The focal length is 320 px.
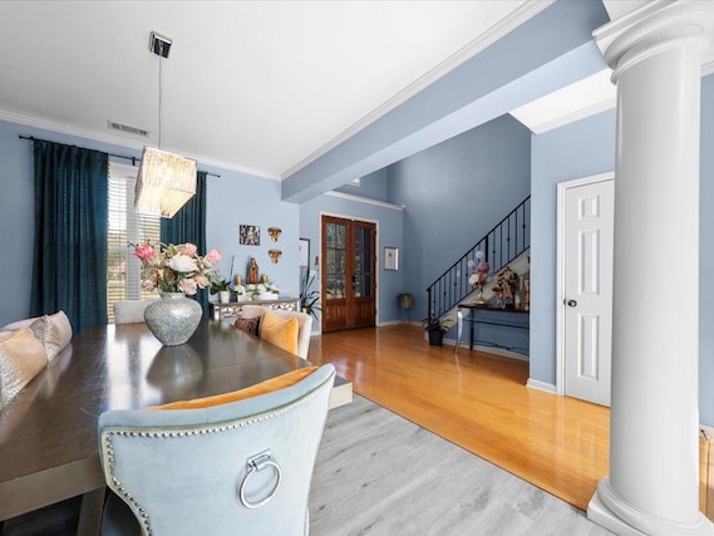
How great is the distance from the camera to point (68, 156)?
325 centimetres

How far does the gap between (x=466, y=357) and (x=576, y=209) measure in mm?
2365

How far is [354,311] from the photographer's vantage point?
21.3ft

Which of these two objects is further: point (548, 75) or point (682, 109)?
point (548, 75)

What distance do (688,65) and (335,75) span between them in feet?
6.57

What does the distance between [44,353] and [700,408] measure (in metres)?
4.02

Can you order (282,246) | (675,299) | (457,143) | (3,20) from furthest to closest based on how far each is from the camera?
(457,143) → (282,246) → (3,20) → (675,299)

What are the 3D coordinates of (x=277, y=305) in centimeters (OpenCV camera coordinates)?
(-113, 53, 443)

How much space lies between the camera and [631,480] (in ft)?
4.73

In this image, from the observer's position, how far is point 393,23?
1.94 m

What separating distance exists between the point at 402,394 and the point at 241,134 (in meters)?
3.19

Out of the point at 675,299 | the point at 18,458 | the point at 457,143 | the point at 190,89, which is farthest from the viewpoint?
the point at 457,143

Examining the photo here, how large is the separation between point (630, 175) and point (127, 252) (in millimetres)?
4479

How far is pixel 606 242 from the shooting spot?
2783 mm

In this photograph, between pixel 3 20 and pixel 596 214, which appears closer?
pixel 3 20

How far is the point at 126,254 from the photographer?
11.9 ft

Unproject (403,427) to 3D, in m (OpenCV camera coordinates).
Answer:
(0.33, 1.18, 2.35)

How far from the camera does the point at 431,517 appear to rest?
151 centimetres

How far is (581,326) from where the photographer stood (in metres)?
2.92

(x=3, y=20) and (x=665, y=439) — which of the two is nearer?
(x=665, y=439)

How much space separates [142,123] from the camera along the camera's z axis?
125 inches

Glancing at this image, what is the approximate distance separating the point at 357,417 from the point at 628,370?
1.75 m

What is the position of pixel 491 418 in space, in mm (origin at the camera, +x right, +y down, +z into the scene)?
(1048, 1186, 2532)
